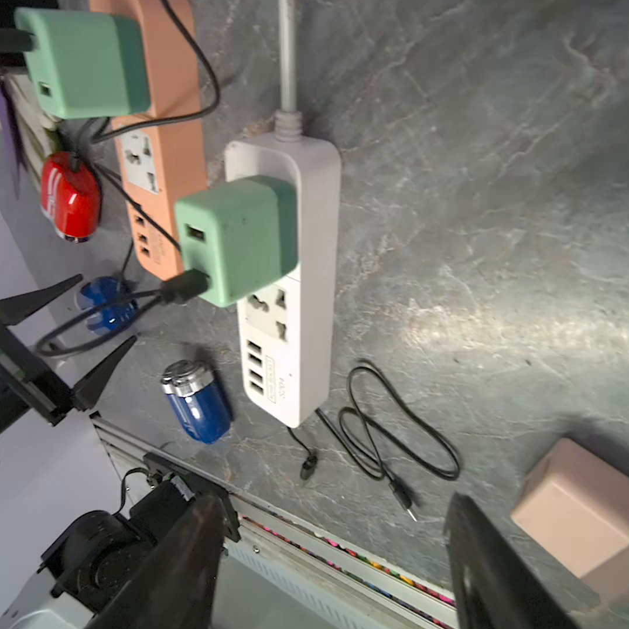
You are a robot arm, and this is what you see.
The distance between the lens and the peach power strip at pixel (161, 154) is 22.6 cm.
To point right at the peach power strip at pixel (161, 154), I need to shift 9.9 cm left and 5.5 cm up.
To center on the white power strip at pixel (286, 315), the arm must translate left.
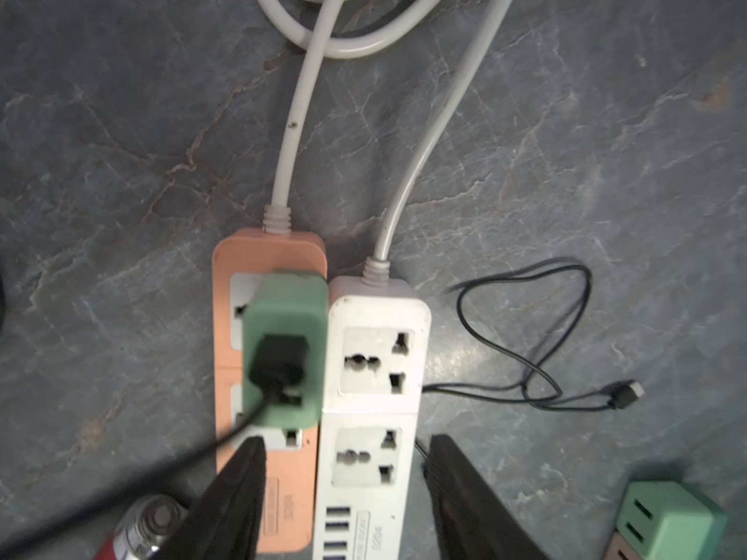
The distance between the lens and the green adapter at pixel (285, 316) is 9.6 cm.
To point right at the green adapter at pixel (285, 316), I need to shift 1.7 cm left and 3.4 cm up.
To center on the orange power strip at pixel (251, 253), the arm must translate left.
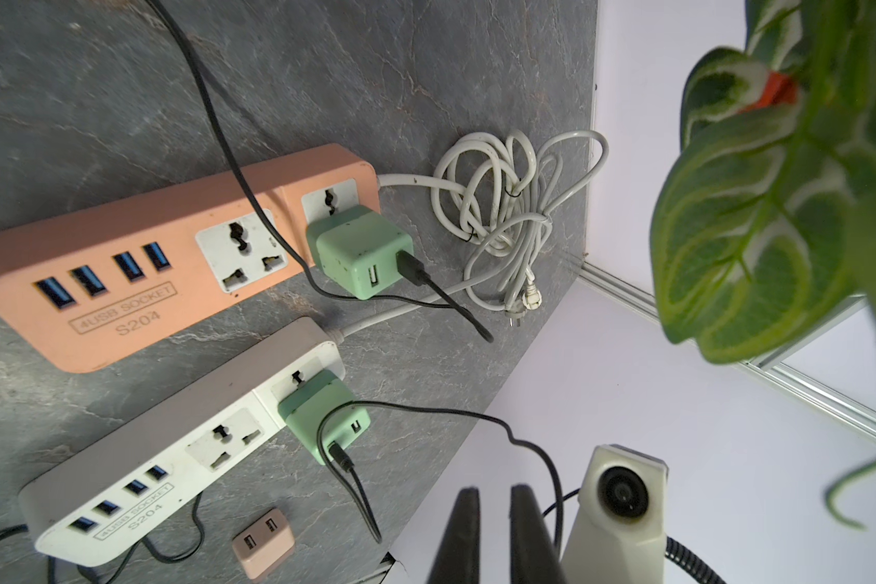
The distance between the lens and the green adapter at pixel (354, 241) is 18.5 cm.
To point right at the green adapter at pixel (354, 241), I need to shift 6.9 cm left and 3.3 cm up.
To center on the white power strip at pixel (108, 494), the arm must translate left.
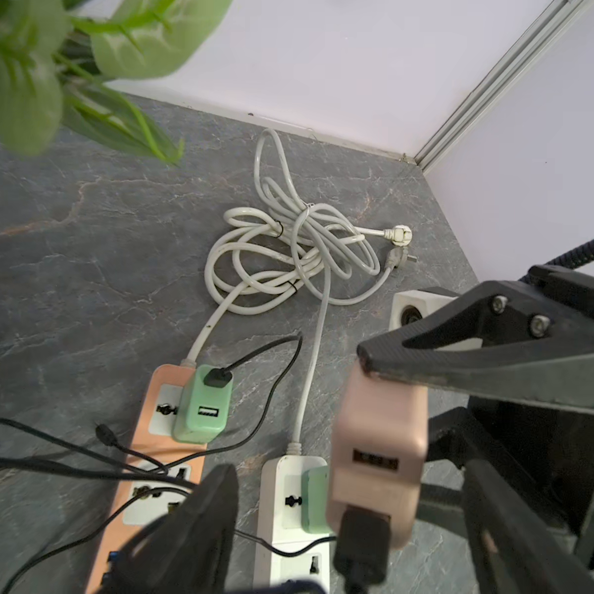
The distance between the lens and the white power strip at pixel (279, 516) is 25.3 cm.
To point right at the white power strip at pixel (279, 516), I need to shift 4.9 cm left and 16.8 cm down.
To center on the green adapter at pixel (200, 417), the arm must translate left.
